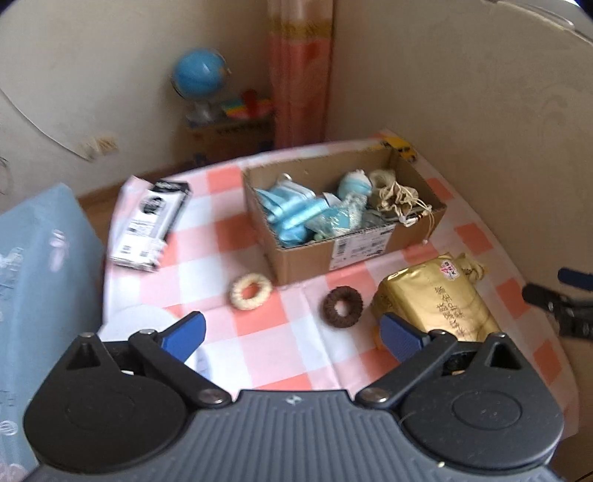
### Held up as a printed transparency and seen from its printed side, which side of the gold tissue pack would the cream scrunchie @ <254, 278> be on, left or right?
Left.

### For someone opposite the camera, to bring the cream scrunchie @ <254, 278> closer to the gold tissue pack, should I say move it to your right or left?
Left.

